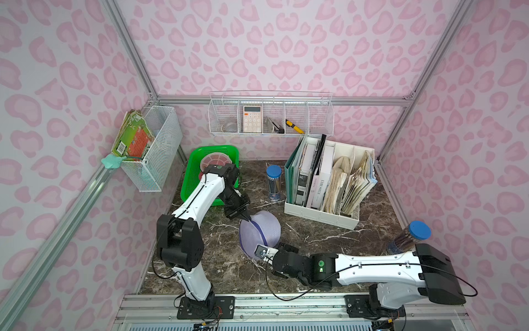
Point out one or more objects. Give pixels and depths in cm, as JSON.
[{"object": "blue lid pencil jar", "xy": [274, 172], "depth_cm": 90.4}, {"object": "pink white book", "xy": [321, 182], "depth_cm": 85.6}, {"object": "green red booklet", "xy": [135, 134], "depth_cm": 74.8}, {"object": "clear tape roll", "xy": [231, 127], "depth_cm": 95.3}, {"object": "beige paper stack", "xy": [331, 204], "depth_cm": 89.4}, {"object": "yellow black utility knife", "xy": [288, 122], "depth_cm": 101.1}]
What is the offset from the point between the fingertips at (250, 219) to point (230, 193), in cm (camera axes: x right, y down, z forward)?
-5.8, -11.4, -10.4
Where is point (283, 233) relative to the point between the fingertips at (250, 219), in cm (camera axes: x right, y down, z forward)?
13.6, 8.5, 12.0
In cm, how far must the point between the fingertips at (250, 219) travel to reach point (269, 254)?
22.1
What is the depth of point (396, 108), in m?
1.025
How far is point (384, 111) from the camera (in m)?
1.038
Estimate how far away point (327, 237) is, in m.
0.927
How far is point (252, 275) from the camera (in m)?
0.825
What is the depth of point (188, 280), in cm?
55.6
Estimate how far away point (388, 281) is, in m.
0.458
